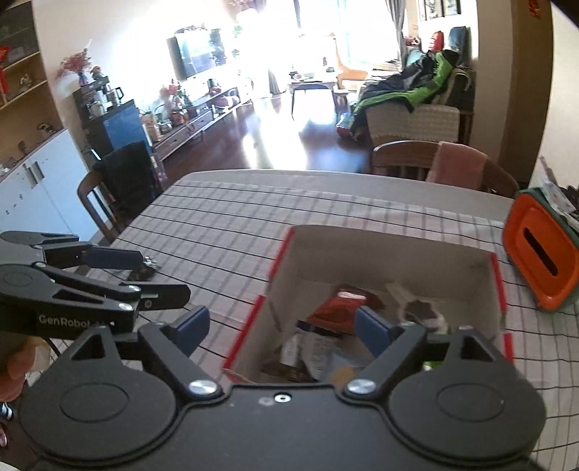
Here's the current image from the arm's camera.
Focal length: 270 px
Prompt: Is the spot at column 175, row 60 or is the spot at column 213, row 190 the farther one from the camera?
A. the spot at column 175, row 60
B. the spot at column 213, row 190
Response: A

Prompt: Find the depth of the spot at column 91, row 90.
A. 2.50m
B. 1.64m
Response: B

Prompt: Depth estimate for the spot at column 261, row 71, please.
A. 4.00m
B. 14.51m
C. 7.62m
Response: A

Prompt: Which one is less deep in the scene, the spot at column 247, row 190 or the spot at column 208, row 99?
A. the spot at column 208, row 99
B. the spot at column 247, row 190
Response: B

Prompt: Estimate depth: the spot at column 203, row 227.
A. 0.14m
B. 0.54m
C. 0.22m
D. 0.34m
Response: B

